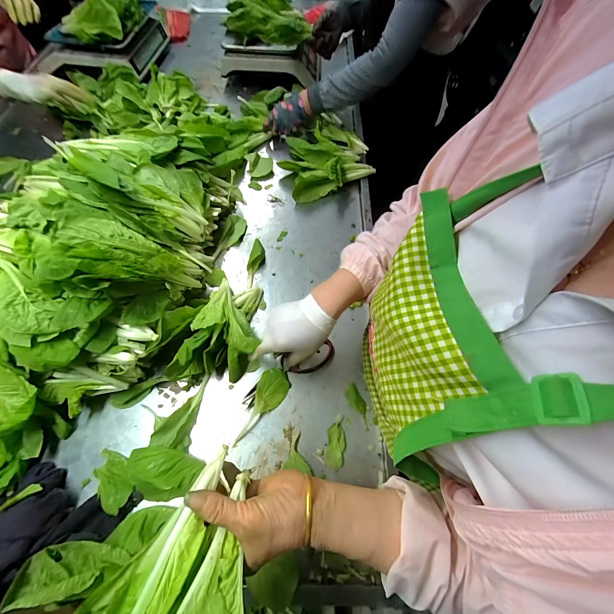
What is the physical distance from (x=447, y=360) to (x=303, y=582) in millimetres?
389

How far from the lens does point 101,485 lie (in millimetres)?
408

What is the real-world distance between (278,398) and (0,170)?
0.940 m

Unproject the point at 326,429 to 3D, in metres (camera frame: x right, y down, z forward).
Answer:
(0.033, 0.208, 0.462)

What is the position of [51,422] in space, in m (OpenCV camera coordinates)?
(-0.407, 0.184, 0.432)

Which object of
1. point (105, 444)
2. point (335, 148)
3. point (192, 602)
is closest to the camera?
point (192, 602)

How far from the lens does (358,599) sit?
1.165ft

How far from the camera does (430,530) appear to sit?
0.844 feet

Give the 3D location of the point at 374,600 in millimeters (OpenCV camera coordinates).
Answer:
(88, 382, 353)

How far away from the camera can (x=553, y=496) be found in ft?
0.480

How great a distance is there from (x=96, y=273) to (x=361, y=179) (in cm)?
61.0

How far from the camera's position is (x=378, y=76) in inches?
25.16

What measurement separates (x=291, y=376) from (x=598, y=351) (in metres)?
0.408

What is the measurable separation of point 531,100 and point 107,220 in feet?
1.736

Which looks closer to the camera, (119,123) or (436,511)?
(436,511)

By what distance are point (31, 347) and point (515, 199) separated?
57.4 cm

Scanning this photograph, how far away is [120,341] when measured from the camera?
0.426 metres

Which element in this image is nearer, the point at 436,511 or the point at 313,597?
the point at 436,511

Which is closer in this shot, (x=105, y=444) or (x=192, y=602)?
(x=192, y=602)

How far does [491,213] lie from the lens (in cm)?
22.0

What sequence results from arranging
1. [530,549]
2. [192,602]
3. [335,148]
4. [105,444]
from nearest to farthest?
1. [530,549]
2. [192,602]
3. [105,444]
4. [335,148]

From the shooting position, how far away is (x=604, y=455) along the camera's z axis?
143mm

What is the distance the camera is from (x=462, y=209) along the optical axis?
242mm
